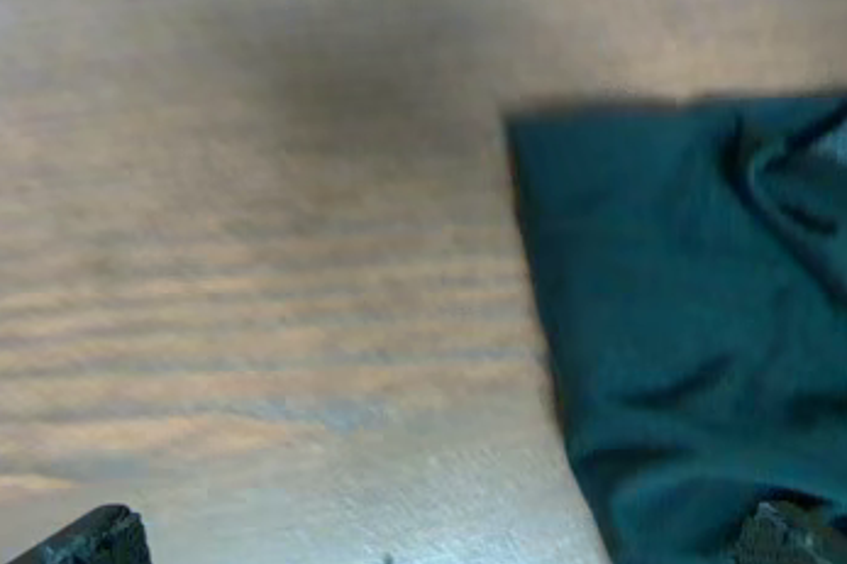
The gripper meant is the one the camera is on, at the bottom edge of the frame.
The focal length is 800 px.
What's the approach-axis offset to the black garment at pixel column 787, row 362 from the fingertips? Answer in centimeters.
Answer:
16.5 centimeters
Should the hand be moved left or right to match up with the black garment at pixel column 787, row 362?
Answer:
right
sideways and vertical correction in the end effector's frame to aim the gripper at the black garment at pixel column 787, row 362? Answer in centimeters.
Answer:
12.0 centimeters to the right; 8.2 centimeters down
